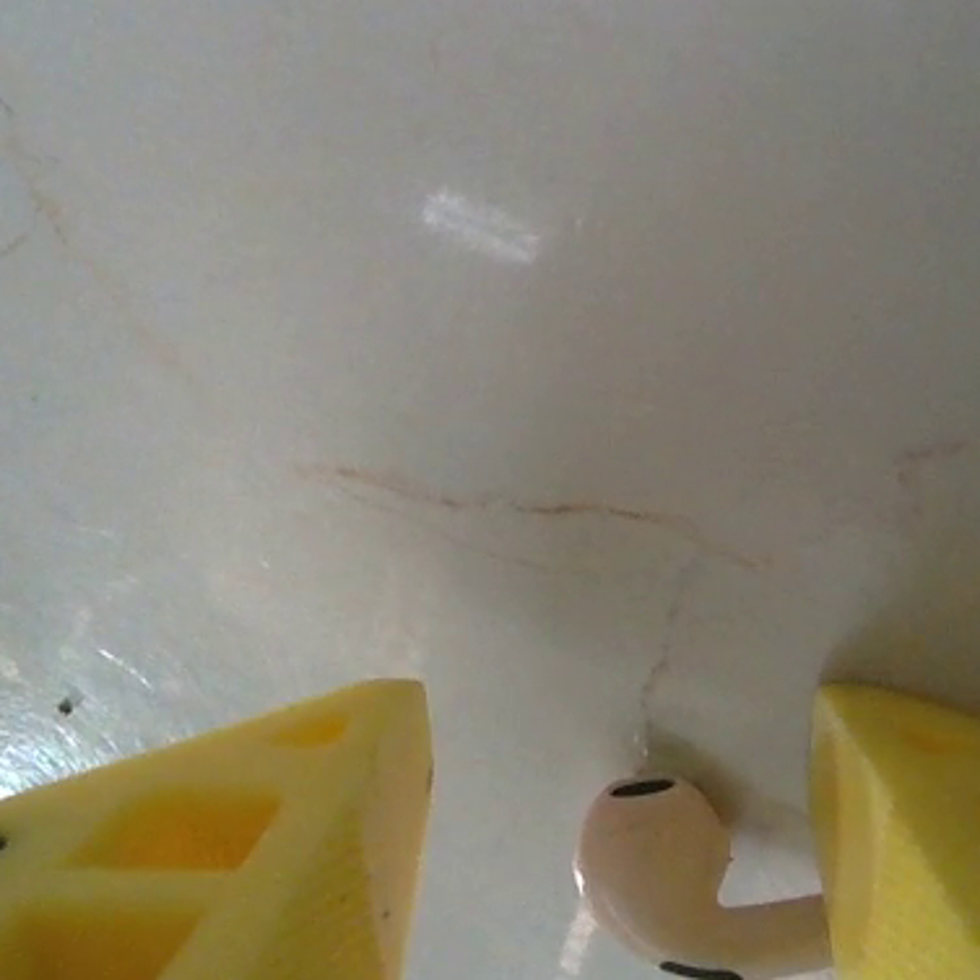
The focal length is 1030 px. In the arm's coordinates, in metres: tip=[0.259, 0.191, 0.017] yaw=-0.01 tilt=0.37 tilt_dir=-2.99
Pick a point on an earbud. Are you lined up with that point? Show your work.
Earbud: pixel (651, 864)
Where the gripper would land: (643, 685)
Gap right in the picture ≈ 0.004 m
Gap up in the picture ≈ -0.013 m
Picture right, in the arm's axes = (cos(yaw), sin(yaw)) = (cos(-0.01), sin(-0.01)) = (1.000, -0.010)
Picture up, in the arm's axes = (-sin(yaw), cos(yaw)) = (0.010, 1.000)
Move = gap right × picture right + gap up × picture up = 0.004 × (1.000, -0.010) + (-0.013) × (0.010, 1.000) = (0.004, -0.013) m
New position = tip + move = (0.259, 0.191) + (0.004, -0.013) = (0.263, 0.178) m
Distance to move = √(0.004² + (-0.013)²) = 0.014 m
Lined up (within 0.02 m)? 0.014 < 0.02, so yes
